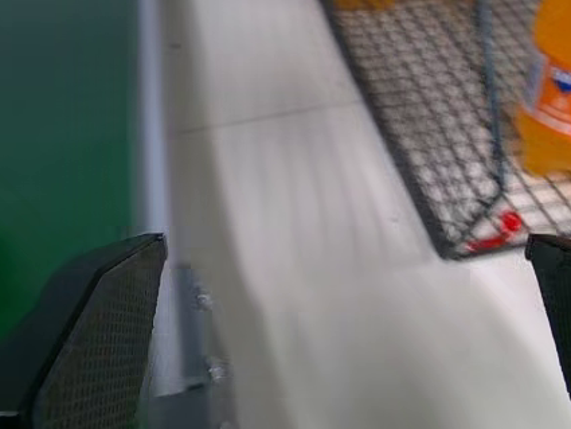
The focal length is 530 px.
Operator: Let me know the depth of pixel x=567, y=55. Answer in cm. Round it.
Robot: Pixel x=567, y=55 sits about 21 cm away.
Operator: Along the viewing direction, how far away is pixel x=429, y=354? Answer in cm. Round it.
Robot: The depth is 20 cm.
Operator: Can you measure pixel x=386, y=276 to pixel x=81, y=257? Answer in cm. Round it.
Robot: Roughly 16 cm.
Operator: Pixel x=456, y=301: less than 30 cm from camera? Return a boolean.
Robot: true
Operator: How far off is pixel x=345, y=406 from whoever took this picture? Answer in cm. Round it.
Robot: That's 18 cm.
